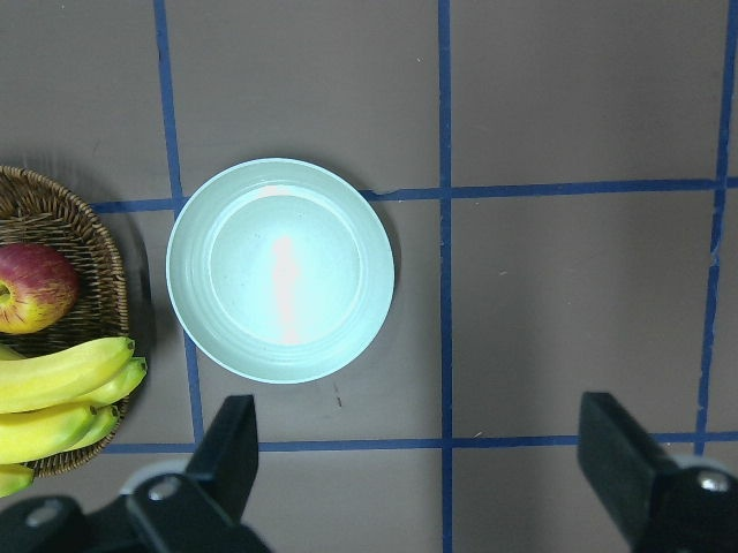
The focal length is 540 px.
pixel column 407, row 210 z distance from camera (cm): 47.8
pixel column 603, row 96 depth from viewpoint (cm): 45.8
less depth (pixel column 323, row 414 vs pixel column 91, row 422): pixel column 91, row 422
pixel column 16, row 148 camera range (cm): 47.6
